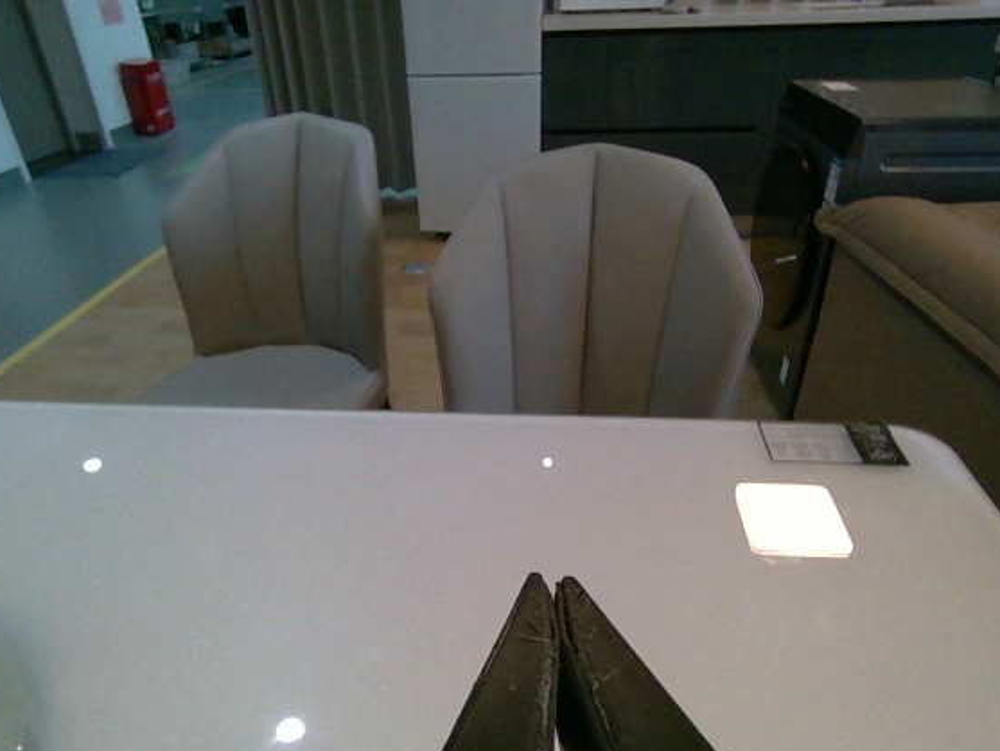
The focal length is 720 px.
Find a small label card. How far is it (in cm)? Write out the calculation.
Position in the image: (792, 441)
Endpoints: (765, 443), (894, 443)
Apparent size = 894 − 765 = 129 px
True size ≈ 14.0 cm
Depth = focal length × true size ÷ apparent size = 720 × 14.0 ÷ 129 = 78.1 cm
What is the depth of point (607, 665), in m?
0.080
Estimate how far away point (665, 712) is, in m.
0.073
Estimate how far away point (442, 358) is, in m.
1.040
